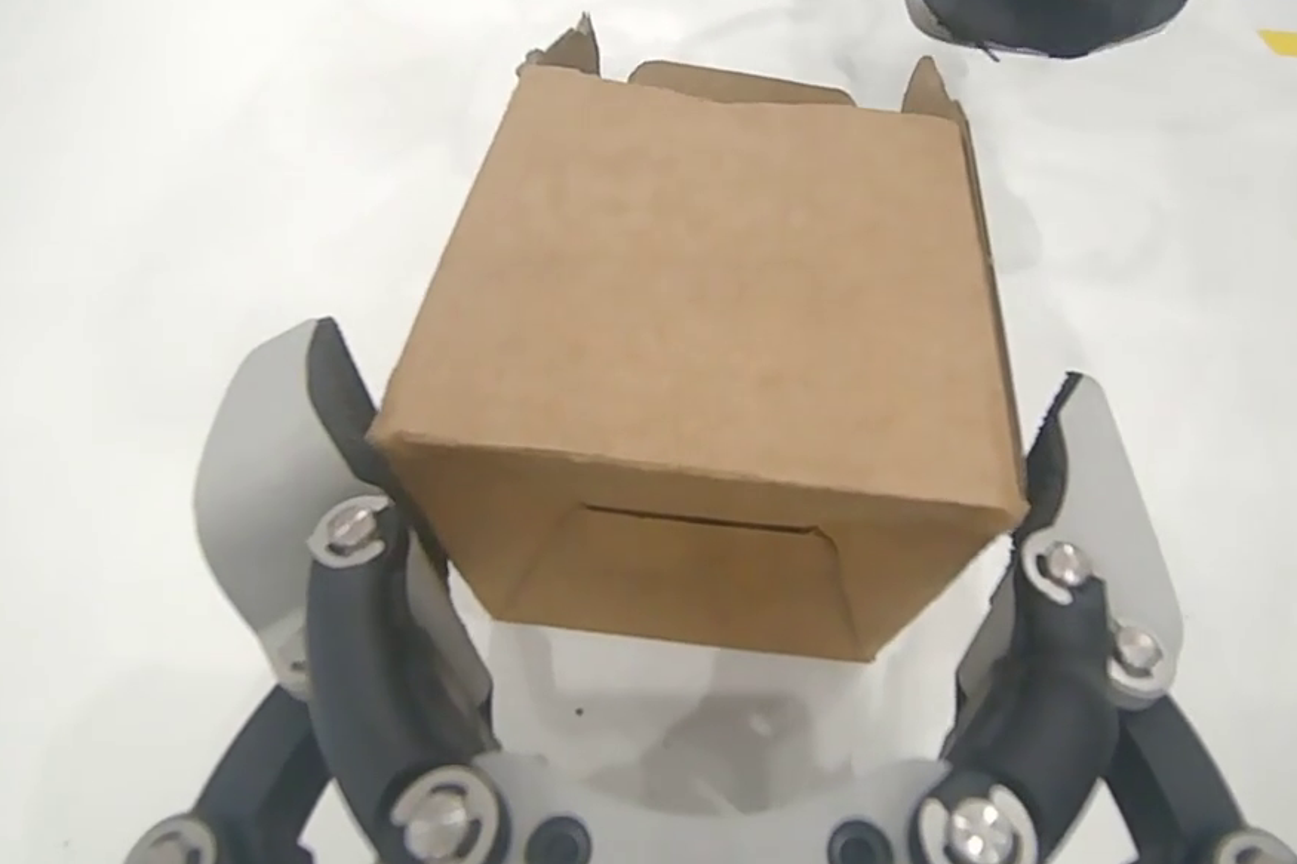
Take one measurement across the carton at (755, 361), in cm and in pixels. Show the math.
True span ≈ 8.3 cm
Opposite edges: (397, 363), (1008, 361)
Span in the image = sqrt((1008 - 397)^2 + (363 - 361)^2) = 611 px
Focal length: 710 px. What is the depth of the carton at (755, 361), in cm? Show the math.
Depth = focal length * true span / span in the image = 710 * 8.3 / 611 = 9.6 cm
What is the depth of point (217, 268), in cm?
20.0
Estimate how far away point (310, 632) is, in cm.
7.1
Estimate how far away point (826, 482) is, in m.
0.087
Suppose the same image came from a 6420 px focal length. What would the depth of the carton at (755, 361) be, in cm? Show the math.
Depth = focal length * true span / span in the image = 6420 * 8.3 / 611 = 87.2 cm
